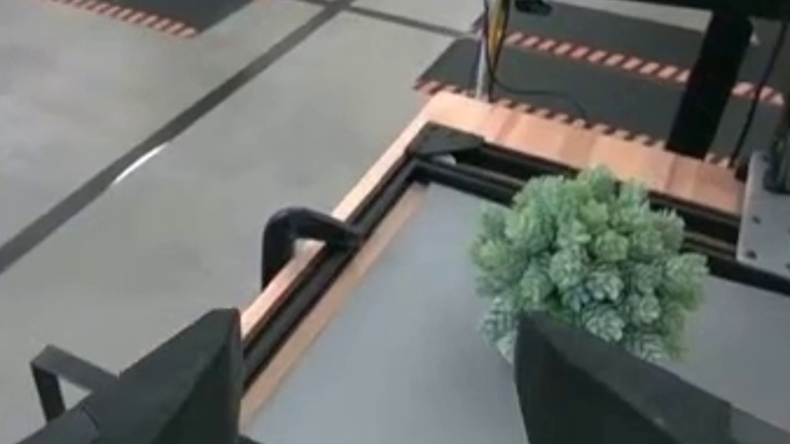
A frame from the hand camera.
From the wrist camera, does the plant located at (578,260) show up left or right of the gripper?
right
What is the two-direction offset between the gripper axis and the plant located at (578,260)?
right by 145 millimeters, down by 124 millimeters
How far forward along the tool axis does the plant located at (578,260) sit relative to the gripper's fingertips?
311 millimeters
